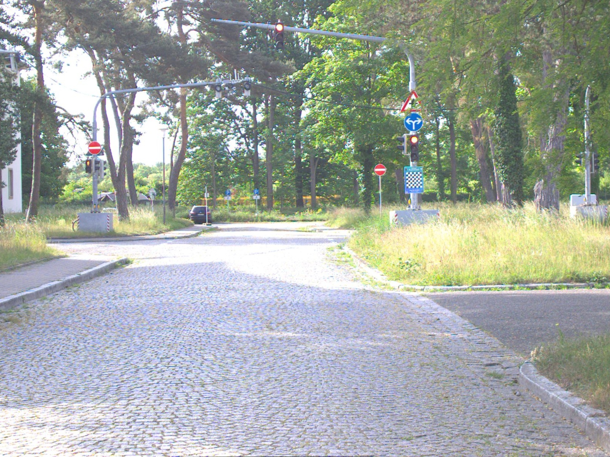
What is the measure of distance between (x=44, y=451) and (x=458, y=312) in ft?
36.0

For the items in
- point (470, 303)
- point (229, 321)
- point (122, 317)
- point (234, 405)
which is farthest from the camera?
point (470, 303)

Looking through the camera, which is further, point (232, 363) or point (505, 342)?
point (505, 342)

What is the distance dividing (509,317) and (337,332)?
2.88 meters

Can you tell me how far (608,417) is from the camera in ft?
29.2

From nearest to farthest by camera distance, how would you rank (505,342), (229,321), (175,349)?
(175,349) < (505,342) < (229,321)

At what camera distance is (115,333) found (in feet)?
49.7

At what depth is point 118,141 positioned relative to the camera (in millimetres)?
65238

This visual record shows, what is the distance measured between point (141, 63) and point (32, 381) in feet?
168

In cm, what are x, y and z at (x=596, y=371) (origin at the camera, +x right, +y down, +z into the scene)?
(232, 113, 1046)

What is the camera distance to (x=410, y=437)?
28.1 feet

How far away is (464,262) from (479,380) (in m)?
12.1

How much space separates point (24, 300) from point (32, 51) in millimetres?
37337

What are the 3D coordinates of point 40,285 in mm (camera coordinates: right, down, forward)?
(-4752, 1014, 23424)

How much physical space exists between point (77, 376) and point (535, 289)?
39.5 feet

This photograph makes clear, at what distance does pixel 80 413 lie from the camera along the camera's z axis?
31.1 ft

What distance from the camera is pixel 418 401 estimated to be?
10.1m

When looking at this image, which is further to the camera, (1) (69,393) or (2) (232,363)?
(2) (232,363)

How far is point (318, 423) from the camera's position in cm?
900

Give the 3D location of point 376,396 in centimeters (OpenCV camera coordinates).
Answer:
(56, 131, 1025)

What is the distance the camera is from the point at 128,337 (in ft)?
48.1

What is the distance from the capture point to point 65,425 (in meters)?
9.07

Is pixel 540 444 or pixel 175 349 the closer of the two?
pixel 540 444
